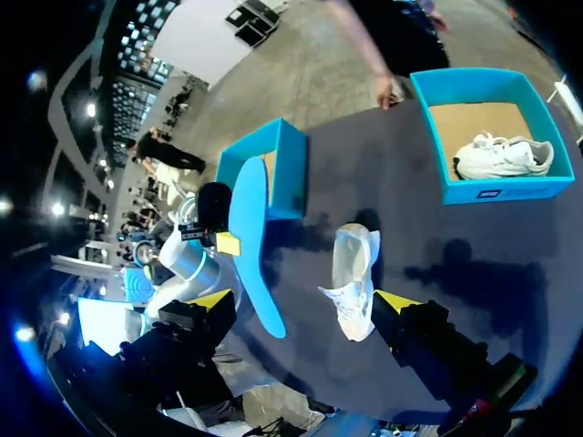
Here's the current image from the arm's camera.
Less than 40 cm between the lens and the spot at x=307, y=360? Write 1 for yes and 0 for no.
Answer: 0
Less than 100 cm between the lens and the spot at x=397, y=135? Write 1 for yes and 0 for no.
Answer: 1
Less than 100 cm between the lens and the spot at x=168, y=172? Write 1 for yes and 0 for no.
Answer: 0
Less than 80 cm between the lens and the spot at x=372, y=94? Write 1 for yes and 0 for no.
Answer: 0
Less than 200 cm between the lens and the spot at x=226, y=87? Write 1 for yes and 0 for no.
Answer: 0
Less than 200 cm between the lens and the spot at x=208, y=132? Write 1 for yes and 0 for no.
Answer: 0
